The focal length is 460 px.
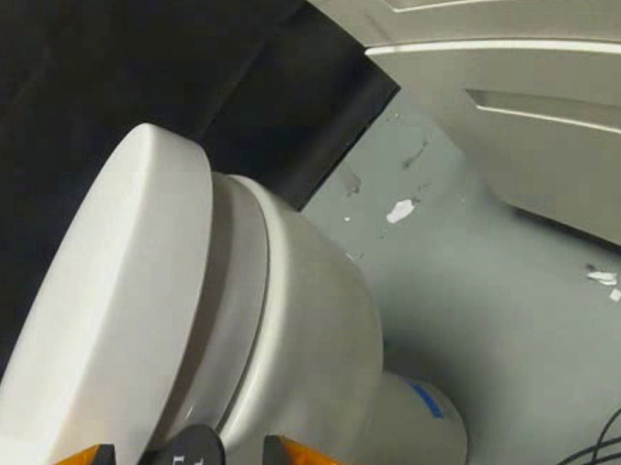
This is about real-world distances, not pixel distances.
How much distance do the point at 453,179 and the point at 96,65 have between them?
81.9 cm

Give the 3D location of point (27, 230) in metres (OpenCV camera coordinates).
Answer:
(-0.678, -0.014, 0.950)

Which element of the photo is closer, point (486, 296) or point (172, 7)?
point (486, 296)

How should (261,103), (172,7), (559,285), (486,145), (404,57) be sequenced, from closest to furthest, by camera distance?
(404,57) < (486,145) < (559,285) < (172,7) < (261,103)

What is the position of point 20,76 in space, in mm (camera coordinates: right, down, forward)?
(-614, -421, 807)

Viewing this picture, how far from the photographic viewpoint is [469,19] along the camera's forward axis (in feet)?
0.962

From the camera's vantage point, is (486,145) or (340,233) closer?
(486,145)

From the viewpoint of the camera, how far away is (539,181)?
482mm

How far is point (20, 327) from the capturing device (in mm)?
1036

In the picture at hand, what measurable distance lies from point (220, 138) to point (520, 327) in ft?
2.808

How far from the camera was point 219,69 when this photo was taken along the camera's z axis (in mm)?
1047

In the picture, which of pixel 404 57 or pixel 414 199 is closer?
pixel 404 57

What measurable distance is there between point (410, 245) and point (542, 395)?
1.395ft

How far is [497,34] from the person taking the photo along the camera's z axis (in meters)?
0.290

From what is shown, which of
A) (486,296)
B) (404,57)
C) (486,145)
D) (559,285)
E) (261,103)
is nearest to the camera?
(404,57)

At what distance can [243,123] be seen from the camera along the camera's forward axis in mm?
1134

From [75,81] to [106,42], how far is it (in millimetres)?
127

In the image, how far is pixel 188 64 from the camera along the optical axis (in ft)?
3.291

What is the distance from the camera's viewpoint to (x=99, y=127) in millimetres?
953

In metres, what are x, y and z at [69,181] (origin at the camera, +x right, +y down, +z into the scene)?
(-0.559, -0.149, 0.962)

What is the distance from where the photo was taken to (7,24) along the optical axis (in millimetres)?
743

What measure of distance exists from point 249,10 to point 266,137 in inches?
15.49

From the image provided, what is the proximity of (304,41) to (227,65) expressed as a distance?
0.232 metres
